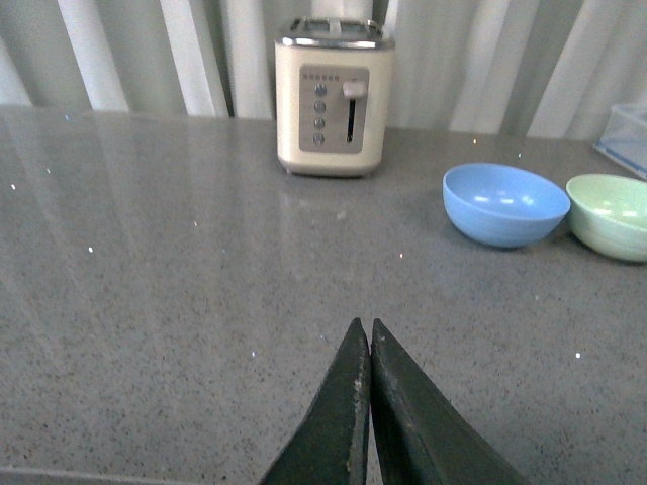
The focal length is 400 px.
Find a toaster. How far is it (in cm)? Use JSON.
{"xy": [334, 61], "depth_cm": 46.9}
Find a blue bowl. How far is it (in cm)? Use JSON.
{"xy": [503, 206], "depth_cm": 48.7}
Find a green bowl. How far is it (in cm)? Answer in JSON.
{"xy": [614, 226], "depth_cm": 40.0}
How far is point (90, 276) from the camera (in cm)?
37.9
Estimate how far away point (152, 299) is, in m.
0.356
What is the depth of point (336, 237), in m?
0.448
